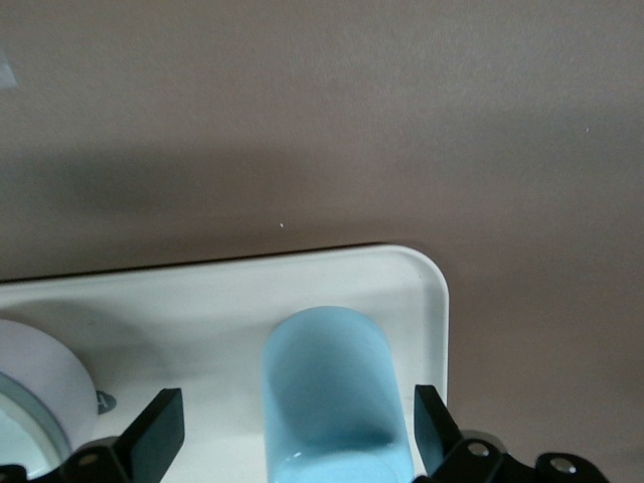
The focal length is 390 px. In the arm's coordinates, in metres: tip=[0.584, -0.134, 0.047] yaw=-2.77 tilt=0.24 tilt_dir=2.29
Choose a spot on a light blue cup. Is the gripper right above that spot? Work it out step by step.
Light blue cup: at (334, 422)
Going straight down, the gripper lands at: (300, 393)
Gap right in the picture ≈ 0.011 m
Gap up in the picture ≈ 0.004 m
Picture right, in the arm's axes = (cos(yaw), sin(yaw)) = (cos(-2.77), sin(-2.77)) = (-0.932, -0.363)
Picture up, in the arm's axes = (-sin(yaw), cos(yaw)) = (0.363, -0.932)
Move = gap right · picture right + gap up · picture up = 0.011 · (-0.932, -0.363) + 0.004 · (0.363, -0.932) = (-0.009, -0.008) m
Goal = tip + move = (0.584, -0.134) + (-0.009, -0.008) = (0.575, -0.142) m
Length of the move = √((-0.009)² + (-0.008)²) = 0.012 m
Lined up (within 0.02 m)? 0.012 < 0.02, so yes
